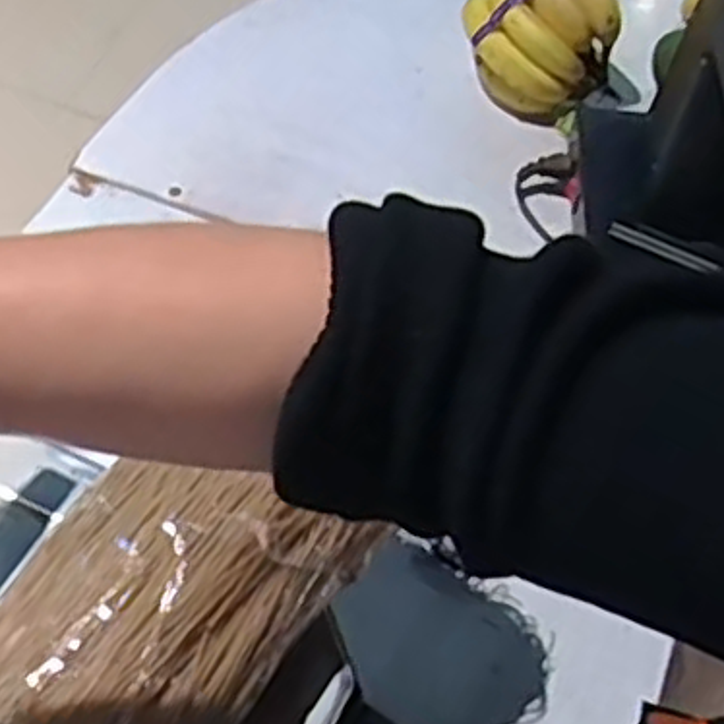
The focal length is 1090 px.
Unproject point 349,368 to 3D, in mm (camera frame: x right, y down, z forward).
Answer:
(-4, 2, 315)

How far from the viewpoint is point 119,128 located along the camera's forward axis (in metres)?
1.005

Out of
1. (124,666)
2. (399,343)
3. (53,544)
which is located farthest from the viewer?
(53,544)

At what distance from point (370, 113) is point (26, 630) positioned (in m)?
0.676

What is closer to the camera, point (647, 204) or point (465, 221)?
point (465, 221)

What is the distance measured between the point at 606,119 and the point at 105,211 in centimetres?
46.0

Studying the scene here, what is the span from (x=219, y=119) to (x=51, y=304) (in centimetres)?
75.6

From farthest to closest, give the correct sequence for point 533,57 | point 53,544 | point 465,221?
point 533,57, point 53,544, point 465,221

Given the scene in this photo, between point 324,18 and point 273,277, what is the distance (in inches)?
36.01

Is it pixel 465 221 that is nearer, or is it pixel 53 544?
pixel 465 221

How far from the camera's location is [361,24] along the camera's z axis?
3.824ft

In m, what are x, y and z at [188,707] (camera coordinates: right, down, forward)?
(-0.079, 0.155, 0.507)

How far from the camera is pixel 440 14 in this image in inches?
45.69

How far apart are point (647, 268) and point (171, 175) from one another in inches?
17.07

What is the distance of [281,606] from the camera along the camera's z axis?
1.779 feet

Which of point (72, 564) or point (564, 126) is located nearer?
point (72, 564)

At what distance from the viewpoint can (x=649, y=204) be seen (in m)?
0.924

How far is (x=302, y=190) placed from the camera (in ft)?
3.270

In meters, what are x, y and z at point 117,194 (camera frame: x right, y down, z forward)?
(-0.227, -0.155, 0.996)

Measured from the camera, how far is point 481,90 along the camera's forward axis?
1087 millimetres

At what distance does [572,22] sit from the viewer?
99.7 cm

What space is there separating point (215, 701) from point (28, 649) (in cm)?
8.9

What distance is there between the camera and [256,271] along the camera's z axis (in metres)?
0.328
